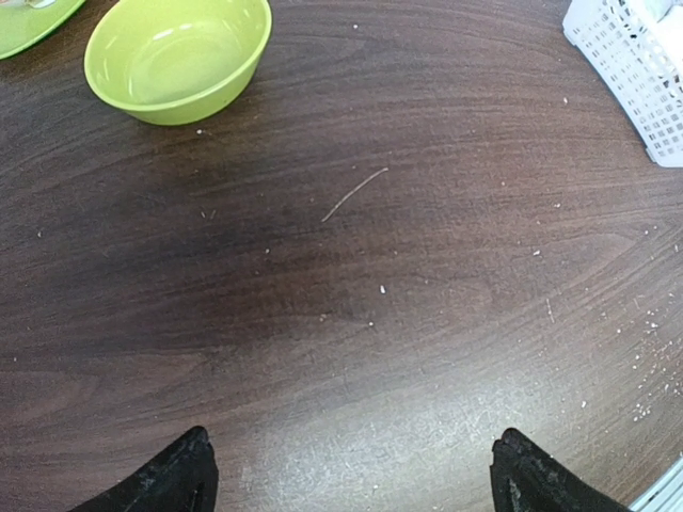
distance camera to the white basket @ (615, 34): 0.23 m.
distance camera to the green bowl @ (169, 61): 0.19 m.
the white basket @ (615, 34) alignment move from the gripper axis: Right: 0.25 m; up: 0.20 m.
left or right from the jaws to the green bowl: Left.
